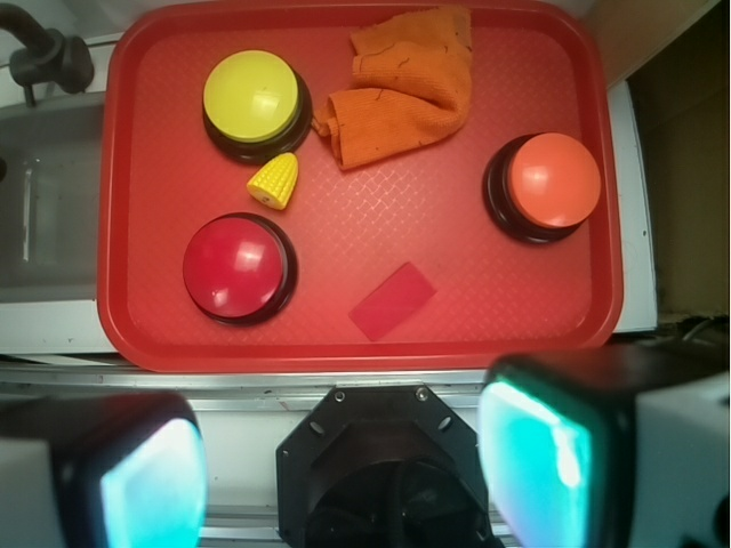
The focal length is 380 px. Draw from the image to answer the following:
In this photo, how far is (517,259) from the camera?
0.978 feet

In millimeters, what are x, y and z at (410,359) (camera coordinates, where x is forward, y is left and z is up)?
(283, -48, -60)

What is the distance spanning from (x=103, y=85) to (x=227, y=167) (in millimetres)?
137

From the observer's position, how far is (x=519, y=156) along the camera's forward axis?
27.0cm

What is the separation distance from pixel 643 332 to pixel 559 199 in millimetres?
144

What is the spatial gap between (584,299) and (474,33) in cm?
24.1

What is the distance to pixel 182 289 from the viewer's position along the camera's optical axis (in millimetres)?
291

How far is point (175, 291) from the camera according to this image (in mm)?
291

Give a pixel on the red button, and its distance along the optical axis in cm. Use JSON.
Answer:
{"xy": [239, 266], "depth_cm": 26.3}

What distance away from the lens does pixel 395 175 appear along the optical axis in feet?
0.983

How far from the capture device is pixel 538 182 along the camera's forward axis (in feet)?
0.882

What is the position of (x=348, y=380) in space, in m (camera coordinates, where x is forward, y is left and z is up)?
(0.290, -0.001, -0.078)

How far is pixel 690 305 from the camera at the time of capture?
0.285m

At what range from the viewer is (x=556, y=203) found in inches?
10.58

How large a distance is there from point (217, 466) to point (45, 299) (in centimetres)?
19.9
